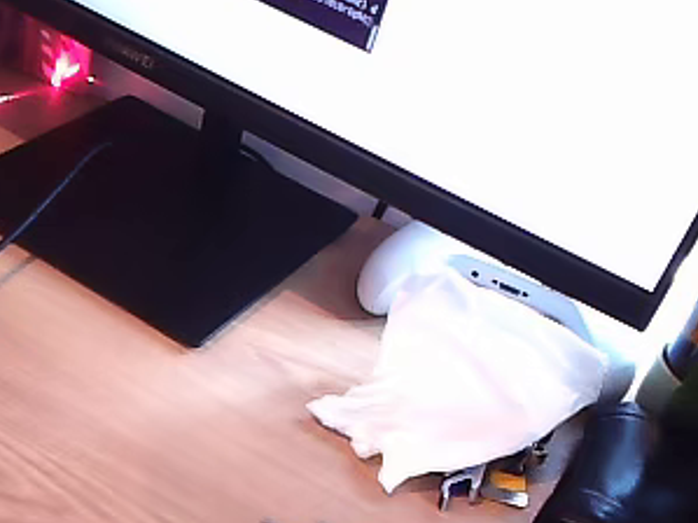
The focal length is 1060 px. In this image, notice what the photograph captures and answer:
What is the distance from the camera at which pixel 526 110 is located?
44.7 centimetres

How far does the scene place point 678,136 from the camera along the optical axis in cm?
42.4

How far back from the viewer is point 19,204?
0.588 meters

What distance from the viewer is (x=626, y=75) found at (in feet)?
1.396

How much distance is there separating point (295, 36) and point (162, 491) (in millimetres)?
211

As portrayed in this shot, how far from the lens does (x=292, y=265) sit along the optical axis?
61.0cm

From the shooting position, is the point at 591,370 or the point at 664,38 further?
the point at 591,370

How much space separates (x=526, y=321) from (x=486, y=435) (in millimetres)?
58

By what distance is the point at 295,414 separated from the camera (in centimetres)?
51.8

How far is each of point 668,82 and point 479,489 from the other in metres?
0.202

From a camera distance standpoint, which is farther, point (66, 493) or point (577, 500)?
point (577, 500)

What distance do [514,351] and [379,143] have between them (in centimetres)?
12.0

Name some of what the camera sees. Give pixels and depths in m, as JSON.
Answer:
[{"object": "white cloth", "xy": [463, 377], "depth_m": 0.511}]

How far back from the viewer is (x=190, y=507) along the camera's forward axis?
451 mm

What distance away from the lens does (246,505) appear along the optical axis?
18.16 inches

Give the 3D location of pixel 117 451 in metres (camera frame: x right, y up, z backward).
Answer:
(-0.103, -0.085, -0.466)

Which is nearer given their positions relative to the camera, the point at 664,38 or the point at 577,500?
the point at 664,38

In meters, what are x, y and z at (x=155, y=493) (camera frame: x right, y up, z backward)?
(-0.084, -0.101, -0.452)
